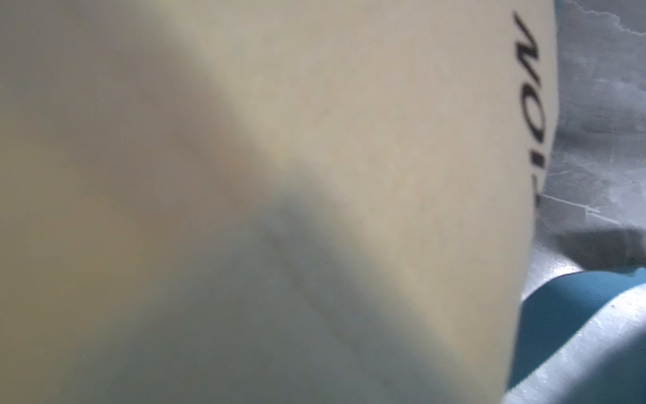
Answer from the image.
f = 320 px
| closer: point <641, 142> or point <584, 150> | point <641, 142> |
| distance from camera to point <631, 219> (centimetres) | 17.9 |
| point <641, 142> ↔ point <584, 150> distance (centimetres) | 3.1 |
